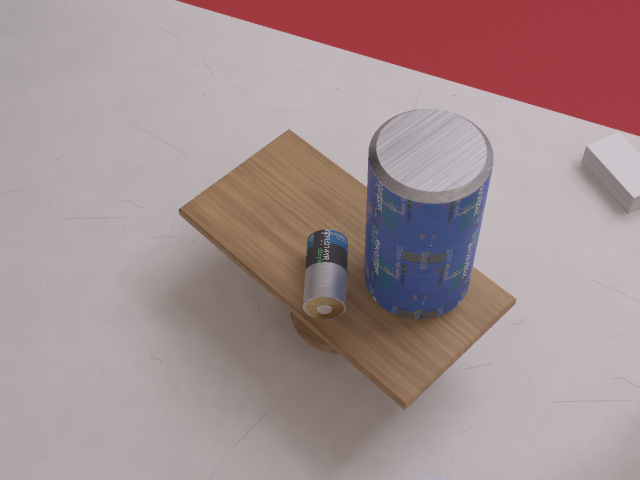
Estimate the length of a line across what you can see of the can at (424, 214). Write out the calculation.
True size ≈ 6.3 cm
Opposite edges: (366, 212), (482, 216)
Size in the image = √((482 - 366)² + (216 - 212)²) = 116 px
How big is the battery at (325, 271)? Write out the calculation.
True size ≈ 5.5 cm
Opposite edges: (324, 318), (327, 229)
Size in the image = √((327 - 324)² + (318 - 229)²) = 89 px
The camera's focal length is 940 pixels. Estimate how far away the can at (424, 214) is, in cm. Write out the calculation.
Distance = focal length · true size / size in the image = 940 · 6.3 / 116 = 51.1 cm
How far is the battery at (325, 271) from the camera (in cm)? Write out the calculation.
Distance = focal length · true size / size in the image = 940 · 5.5 / 89 = 58.1 cm
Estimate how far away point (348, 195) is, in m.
0.633
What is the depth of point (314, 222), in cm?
62.0
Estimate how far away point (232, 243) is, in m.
0.611
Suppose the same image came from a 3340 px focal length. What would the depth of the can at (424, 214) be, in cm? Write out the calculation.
Distance = focal length · true size / size in the image = 3340 · 6.3 / 116 = 181.4 cm
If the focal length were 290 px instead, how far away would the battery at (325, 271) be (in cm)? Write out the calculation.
Distance = focal length · true size / size in the image = 290 · 5.5 / 89 = 17.9 cm
